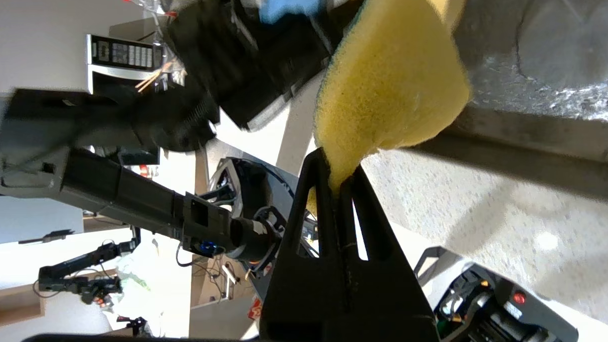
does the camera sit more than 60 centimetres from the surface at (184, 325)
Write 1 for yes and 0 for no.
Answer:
1
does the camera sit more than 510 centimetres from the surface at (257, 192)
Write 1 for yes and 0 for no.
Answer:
0
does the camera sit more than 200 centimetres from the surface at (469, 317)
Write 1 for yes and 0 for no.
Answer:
0
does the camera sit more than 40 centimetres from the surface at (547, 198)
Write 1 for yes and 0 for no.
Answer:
0
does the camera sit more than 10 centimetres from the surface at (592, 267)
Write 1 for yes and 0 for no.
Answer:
1
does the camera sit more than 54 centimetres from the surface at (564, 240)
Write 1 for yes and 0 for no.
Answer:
0
